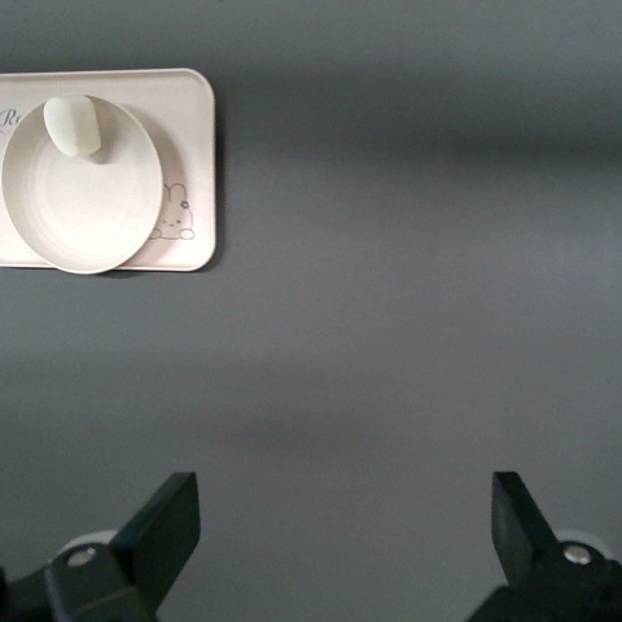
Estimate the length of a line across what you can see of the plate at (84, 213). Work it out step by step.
Real size ≈ 18.6 cm
Opposite edges: (4, 198), (161, 175)
Size in pixels = √((161 - 4)² + (198 - 175)²) = 159 px
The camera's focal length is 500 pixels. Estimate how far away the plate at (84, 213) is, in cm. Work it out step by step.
Depth = focal length × real size / size in pixels = 500 × 18.6 / 159 = 58.5 cm
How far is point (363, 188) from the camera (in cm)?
54.3
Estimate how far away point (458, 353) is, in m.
0.550
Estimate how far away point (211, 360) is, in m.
0.589
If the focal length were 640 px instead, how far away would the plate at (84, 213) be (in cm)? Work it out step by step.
Depth = focal length × real size / size in pixels = 640 × 18.6 / 159 = 74.9 cm
